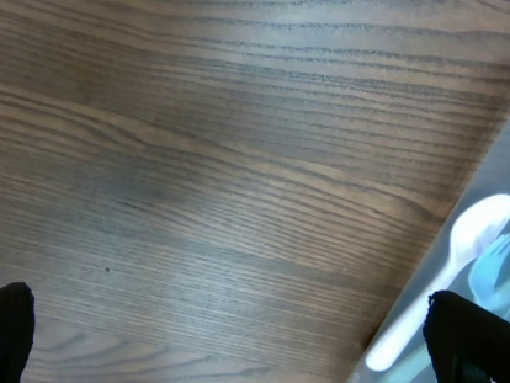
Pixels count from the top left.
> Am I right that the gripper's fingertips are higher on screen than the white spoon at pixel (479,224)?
No.
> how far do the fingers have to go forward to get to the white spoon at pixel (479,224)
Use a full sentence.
The gripper's remaining advance to be level with the white spoon at pixel (479,224) is 15.3 cm.
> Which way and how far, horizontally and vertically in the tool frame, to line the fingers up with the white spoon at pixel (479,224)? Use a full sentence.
The sideways and vertical offset from the gripper's axis to the white spoon at pixel (479,224) is 16.7 cm to the right and 8.4 cm down.
